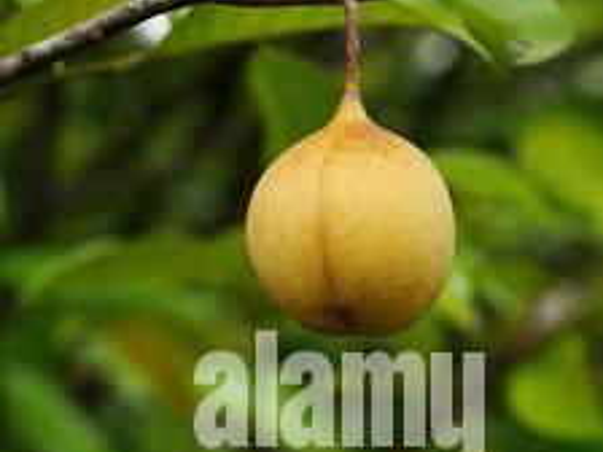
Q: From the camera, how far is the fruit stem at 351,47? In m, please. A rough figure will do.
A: 0.67 meters
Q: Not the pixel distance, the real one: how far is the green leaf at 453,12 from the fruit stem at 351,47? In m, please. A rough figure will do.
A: 0.10 meters
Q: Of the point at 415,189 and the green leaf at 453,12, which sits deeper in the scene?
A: The green leaf at 453,12
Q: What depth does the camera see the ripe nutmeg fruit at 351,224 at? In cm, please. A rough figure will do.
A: 67 centimeters
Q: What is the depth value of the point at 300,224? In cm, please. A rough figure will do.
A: 67 centimeters
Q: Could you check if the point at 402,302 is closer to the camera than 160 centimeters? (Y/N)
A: Y
